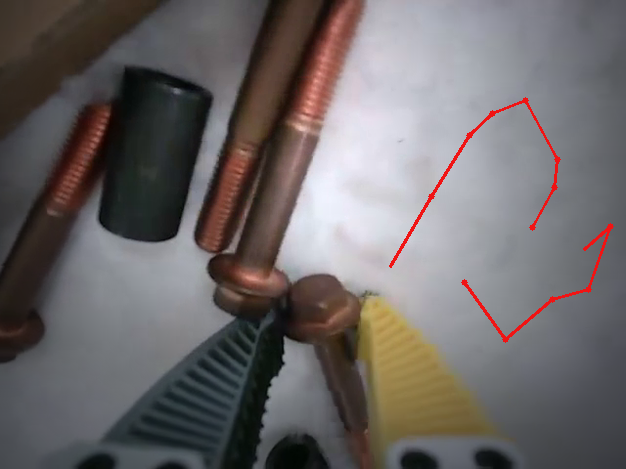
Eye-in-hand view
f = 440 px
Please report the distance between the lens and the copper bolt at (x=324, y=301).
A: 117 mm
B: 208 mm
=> A
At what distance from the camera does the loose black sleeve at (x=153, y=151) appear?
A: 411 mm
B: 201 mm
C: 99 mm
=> C
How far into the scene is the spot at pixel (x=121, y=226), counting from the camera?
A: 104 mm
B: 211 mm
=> A
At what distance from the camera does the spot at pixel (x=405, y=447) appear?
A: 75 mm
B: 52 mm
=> A
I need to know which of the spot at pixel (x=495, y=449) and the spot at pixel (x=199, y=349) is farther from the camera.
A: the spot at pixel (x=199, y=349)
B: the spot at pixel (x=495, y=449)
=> A
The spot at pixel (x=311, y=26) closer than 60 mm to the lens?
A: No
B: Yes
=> A
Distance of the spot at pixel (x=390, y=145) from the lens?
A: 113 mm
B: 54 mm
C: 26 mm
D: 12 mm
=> A
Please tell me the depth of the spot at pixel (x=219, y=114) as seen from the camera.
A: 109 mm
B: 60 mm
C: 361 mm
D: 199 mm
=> A
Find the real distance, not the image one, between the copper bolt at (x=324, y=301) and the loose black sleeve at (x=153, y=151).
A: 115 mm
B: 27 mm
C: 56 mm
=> C
